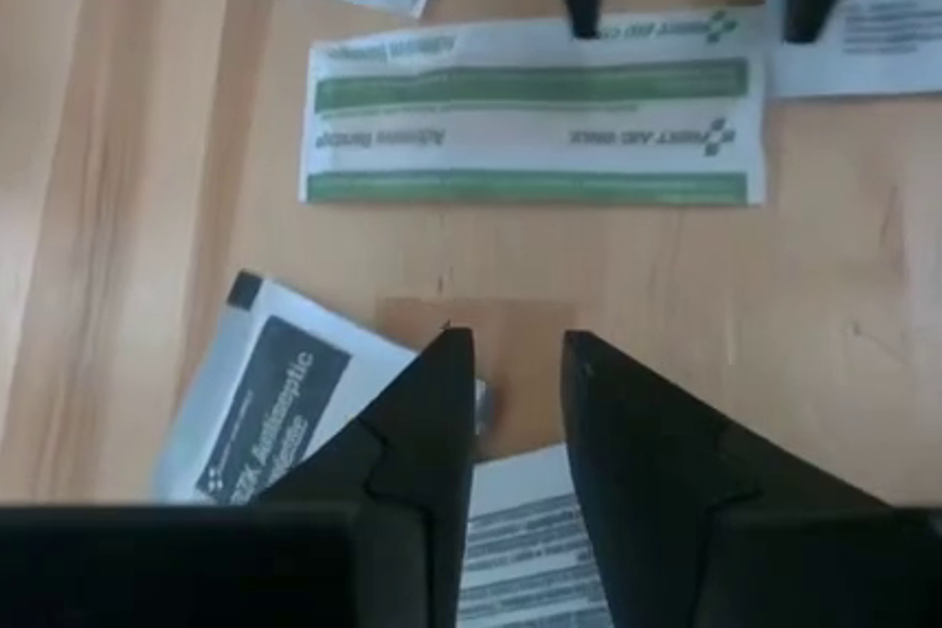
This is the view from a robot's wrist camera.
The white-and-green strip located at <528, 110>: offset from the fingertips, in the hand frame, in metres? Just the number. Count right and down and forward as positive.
[+0.003, -0.030, +0.039]
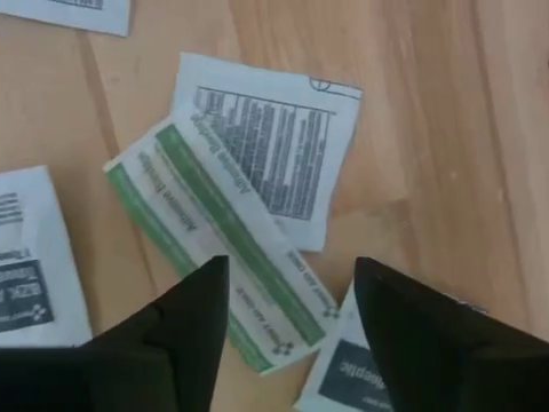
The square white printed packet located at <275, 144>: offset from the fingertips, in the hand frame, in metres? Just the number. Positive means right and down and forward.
[-0.008, -0.033, +0.017]
